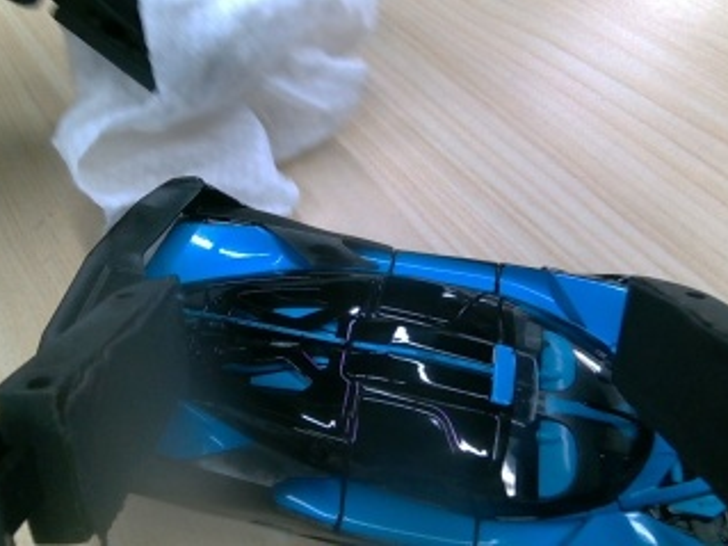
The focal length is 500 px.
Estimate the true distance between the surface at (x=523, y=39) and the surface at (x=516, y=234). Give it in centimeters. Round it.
~10 centimeters
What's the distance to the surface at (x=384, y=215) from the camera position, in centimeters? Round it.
~15 centimeters
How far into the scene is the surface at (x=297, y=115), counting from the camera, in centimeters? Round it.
~16 centimeters
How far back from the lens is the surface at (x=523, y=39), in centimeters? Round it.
~20 centimeters
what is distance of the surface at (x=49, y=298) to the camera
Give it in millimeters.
~139 millimeters
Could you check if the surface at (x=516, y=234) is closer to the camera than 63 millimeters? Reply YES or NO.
NO
